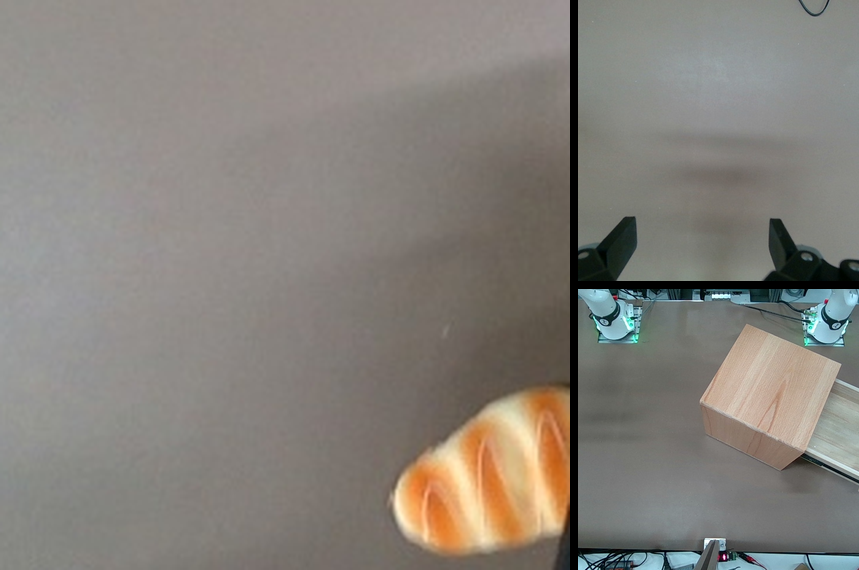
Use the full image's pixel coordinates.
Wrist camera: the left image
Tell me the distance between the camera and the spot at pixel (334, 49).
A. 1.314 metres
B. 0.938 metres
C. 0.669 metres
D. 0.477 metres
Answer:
D. 0.477 metres
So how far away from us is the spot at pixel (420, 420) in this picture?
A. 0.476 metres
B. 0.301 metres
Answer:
A. 0.476 metres
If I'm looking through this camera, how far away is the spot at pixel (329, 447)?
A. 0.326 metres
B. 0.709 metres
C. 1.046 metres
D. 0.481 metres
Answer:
D. 0.481 metres
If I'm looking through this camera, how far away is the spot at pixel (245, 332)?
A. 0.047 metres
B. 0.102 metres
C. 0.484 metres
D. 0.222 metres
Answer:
C. 0.484 metres
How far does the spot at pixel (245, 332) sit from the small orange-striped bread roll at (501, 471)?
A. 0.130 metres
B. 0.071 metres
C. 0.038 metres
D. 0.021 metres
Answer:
A. 0.130 metres
